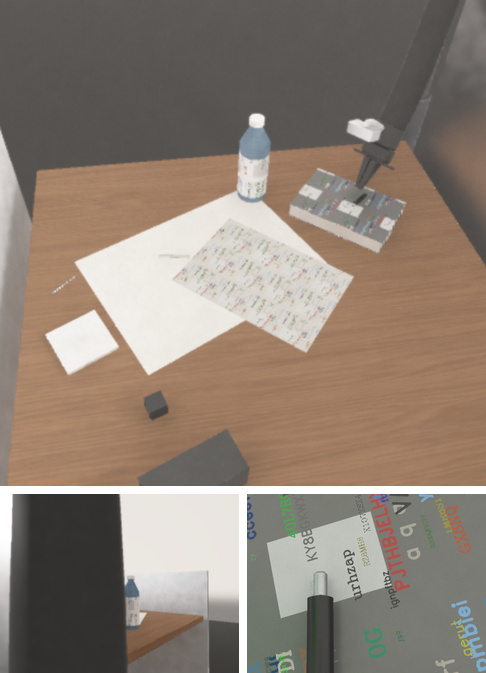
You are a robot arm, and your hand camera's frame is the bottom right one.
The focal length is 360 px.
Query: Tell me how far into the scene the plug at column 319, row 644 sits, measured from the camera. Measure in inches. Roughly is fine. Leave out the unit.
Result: 5
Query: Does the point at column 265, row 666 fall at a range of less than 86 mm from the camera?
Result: No.
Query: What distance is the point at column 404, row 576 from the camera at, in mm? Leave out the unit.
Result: 146
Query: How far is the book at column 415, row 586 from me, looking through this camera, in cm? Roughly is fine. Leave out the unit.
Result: 14
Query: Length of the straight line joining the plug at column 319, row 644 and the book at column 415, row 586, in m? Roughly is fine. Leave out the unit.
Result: 0.04
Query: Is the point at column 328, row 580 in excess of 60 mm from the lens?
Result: Yes.
